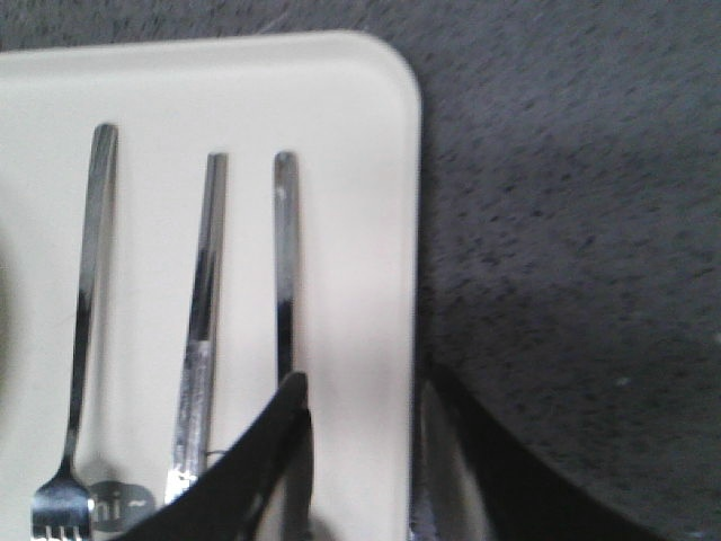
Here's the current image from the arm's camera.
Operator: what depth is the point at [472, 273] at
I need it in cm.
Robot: 21.2
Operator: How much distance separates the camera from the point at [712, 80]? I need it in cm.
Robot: 21.2
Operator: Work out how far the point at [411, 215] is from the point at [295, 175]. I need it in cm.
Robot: 5.3
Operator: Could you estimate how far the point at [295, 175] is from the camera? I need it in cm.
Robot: 22.5
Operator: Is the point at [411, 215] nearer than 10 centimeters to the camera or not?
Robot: no
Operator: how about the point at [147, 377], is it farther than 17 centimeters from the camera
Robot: yes
